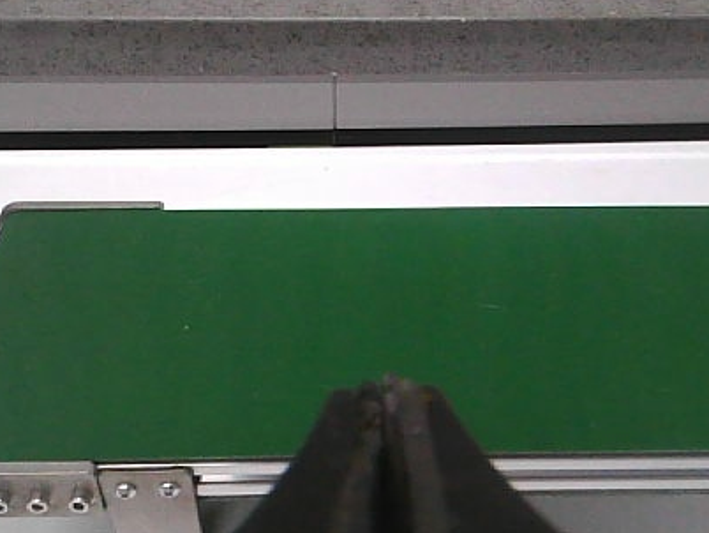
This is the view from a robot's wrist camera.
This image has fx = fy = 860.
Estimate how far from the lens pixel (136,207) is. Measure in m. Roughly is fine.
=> ~0.43 m.
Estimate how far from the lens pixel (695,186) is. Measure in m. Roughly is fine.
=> ~0.57 m.
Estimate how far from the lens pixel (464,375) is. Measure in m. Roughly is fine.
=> ~0.35 m.
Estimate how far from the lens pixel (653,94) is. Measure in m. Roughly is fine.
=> ~0.58 m.
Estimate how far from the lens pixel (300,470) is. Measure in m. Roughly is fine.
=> ~0.09 m.
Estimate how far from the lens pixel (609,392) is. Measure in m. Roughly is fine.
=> ~0.34 m.
